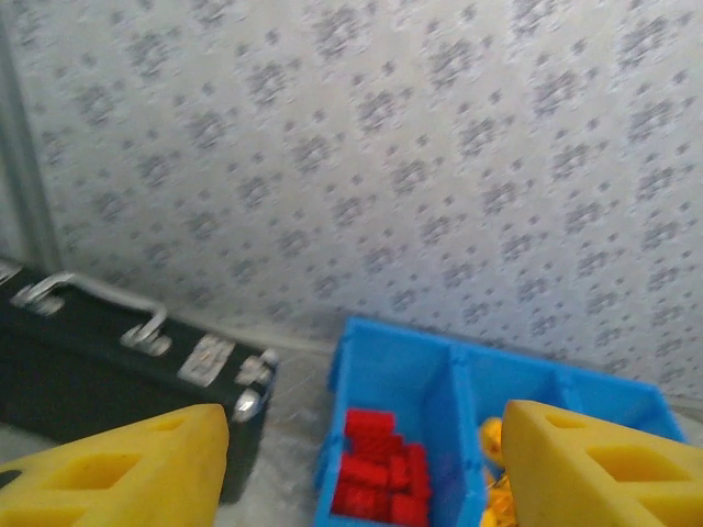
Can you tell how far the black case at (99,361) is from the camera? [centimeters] It's roughly 33.1 centimetres from the lens.
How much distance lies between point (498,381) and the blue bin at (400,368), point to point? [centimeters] About 14.0 centimetres apart.
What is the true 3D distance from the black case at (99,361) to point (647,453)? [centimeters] Around 36.3 centimetres.
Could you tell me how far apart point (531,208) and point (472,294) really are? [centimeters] Around 15.6 centimetres, point to point.
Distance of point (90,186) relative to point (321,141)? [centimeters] Straight line: 28.5 centimetres.
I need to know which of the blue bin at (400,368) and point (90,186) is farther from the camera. It's the blue bin at (400,368).
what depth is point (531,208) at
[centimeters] Estimated at 53.5 centimetres.
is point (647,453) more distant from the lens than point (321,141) nope
